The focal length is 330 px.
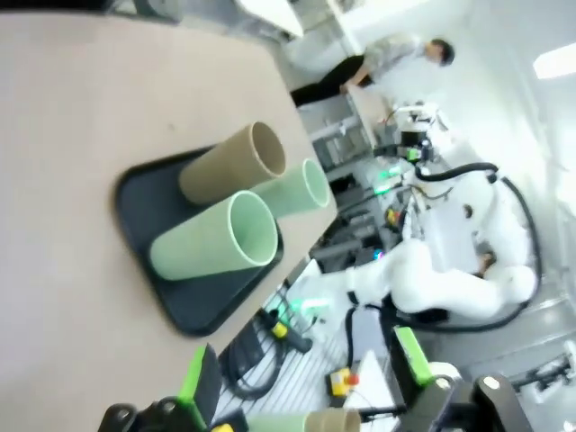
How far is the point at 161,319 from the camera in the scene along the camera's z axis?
0.404 meters

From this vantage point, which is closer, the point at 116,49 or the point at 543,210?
the point at 116,49

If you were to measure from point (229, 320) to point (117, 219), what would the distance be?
0.238 metres

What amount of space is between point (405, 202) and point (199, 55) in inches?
91.04

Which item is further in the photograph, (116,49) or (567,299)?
(567,299)

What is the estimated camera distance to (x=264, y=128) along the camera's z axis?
46.3 centimetres

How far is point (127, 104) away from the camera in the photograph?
443 millimetres

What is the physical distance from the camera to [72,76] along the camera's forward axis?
0.360 meters

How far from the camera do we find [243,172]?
44.4 cm

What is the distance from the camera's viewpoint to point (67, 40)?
0.356 meters

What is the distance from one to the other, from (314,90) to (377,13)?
170.4 centimetres

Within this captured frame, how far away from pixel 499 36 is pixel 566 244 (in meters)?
2.712

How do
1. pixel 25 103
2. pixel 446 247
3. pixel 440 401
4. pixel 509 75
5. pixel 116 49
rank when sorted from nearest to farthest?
pixel 440 401 < pixel 25 103 < pixel 116 49 < pixel 446 247 < pixel 509 75

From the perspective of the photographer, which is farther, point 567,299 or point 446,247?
point 567,299

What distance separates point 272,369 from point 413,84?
4.011 m

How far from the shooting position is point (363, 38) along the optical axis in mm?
3376

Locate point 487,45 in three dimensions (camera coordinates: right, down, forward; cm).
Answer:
(241.5, -213.2, 304.4)

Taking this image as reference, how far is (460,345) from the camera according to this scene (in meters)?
3.179

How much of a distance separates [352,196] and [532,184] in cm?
261.2

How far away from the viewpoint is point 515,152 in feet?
10.645

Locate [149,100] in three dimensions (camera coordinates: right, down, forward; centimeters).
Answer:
(-22.9, -20.1, 48.7)

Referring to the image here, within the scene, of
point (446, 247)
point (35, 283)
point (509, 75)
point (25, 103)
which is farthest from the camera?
point (509, 75)

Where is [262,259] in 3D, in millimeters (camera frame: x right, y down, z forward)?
(-29, 43, 372)
